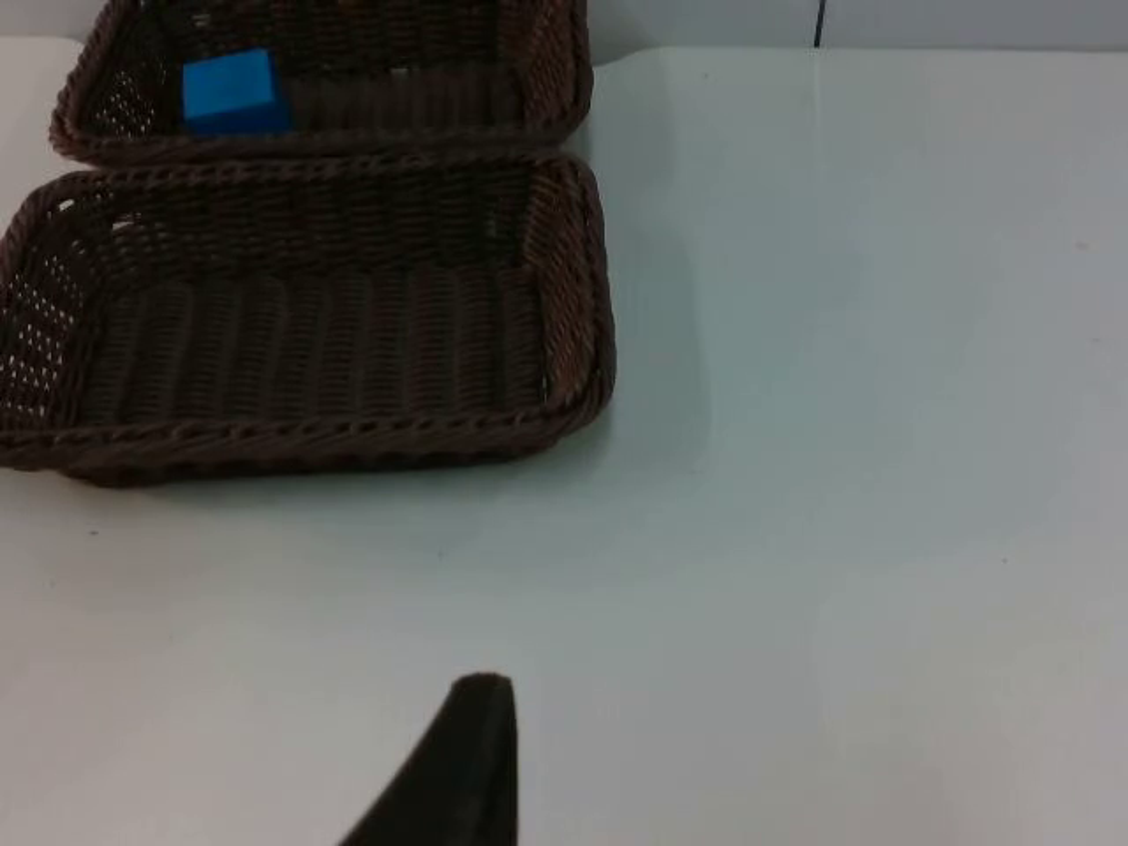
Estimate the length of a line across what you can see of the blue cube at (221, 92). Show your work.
True size ~ 5.4 cm
Opposite edges: (183, 94), (278, 91)
Apparent size = sqrt((278 - 183)**2 + (94 - 91)**2) = 95 px
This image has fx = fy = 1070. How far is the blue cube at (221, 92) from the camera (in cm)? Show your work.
Distance from the camera = focal length * true size / apparent size = 1070 * 5.4 / 95 = 60.8 cm
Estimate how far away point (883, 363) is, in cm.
53.7
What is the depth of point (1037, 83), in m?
0.689
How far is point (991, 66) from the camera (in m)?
0.705
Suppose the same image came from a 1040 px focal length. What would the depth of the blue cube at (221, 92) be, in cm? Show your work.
Distance from the camera = focal length * true size / apparent size = 1040 * 5.4 / 95 = 59.1 cm
